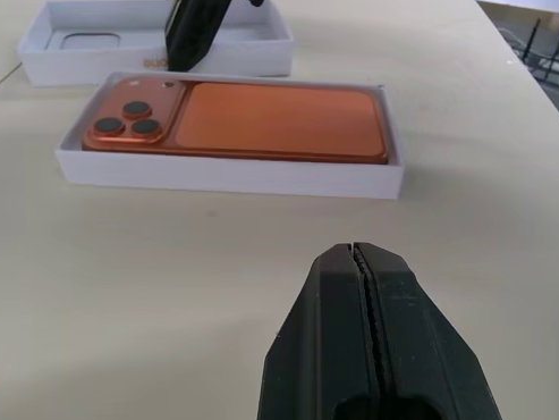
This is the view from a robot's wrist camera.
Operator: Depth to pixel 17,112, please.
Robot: 26.5 cm.
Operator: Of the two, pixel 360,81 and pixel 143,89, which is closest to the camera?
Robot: Pixel 143,89, I think.
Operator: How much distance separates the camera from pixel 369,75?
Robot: That's 32.4 cm.
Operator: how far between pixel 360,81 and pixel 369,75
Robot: I get 1.3 cm.
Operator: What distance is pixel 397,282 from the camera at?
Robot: Close to 7.3 cm.
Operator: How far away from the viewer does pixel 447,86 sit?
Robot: It's about 32.1 cm away.
